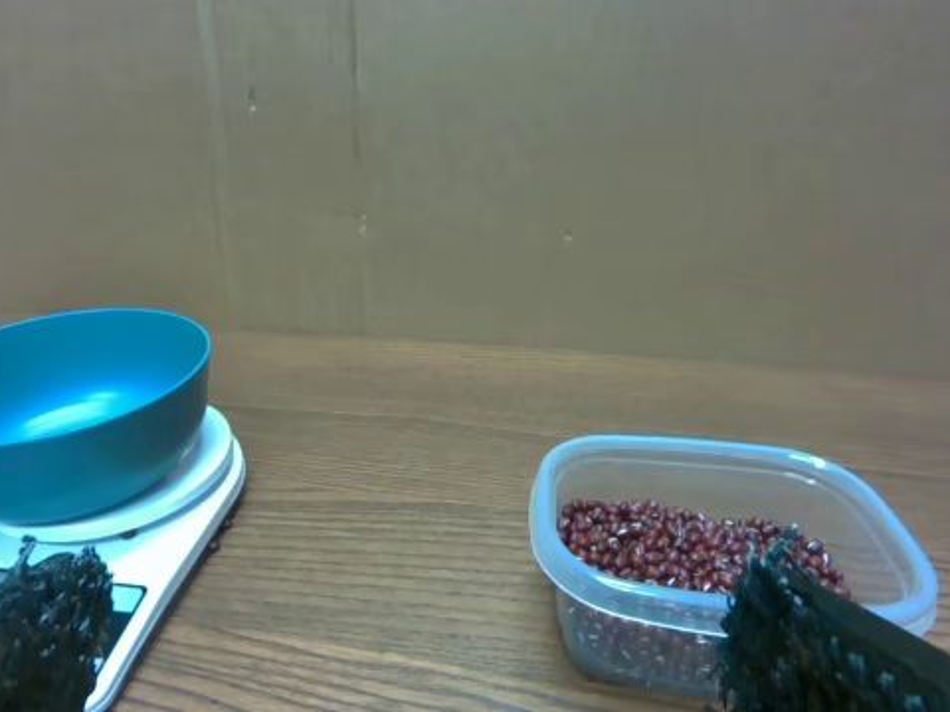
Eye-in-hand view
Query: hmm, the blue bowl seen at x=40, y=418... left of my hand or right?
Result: Left for the blue bowl seen at x=40, y=418.
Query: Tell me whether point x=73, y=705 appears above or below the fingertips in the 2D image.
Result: In the 2D image, point x=73, y=705 is below the fingertips.
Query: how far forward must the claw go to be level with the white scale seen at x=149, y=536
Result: 20.1 centimetres ahead.
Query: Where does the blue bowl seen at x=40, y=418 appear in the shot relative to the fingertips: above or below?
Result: In the shot, the blue bowl seen at x=40, y=418 is above the fingertips.
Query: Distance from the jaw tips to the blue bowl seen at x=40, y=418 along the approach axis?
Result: Roughly 28.5 centimetres.
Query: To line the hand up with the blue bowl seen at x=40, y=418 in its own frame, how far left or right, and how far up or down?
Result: Move 25.0 centimetres left and 13.9 centimetres down.
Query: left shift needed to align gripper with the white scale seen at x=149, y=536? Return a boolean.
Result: True
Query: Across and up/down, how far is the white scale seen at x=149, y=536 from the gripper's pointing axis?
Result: It's 15.0 centimetres left and 16.3 centimetres down.
